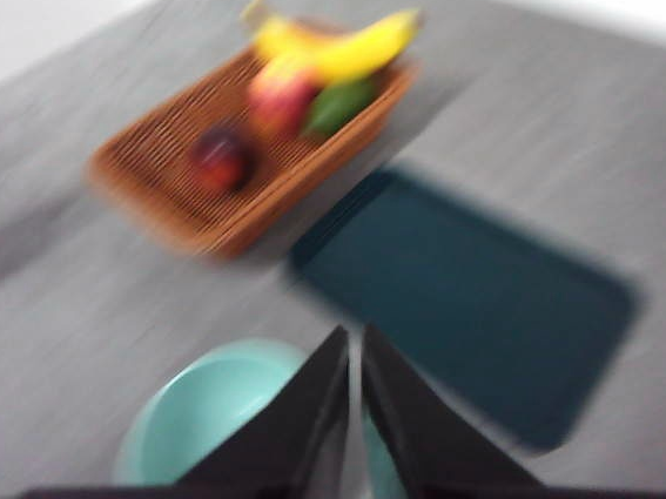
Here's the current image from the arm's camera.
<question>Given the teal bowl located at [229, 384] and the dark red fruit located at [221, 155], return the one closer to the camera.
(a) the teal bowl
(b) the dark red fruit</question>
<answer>a</answer>
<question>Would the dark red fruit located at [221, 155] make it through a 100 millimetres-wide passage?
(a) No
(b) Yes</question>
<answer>b</answer>
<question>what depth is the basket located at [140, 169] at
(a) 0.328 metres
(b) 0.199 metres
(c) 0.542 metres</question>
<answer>c</answer>
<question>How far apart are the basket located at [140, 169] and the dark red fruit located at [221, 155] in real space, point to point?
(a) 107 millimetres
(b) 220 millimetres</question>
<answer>a</answer>
